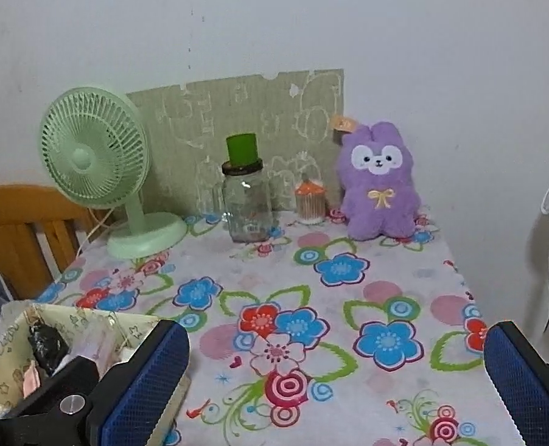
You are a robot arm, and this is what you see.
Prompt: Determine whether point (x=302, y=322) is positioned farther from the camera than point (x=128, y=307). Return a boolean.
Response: false

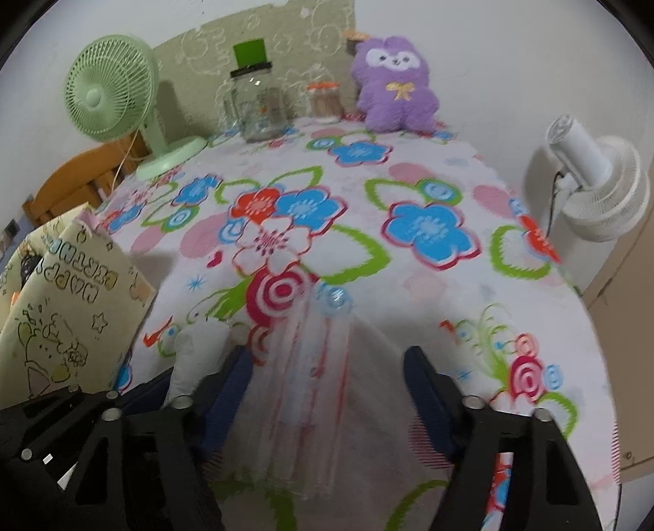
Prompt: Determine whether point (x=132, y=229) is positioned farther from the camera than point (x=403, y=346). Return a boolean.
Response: true

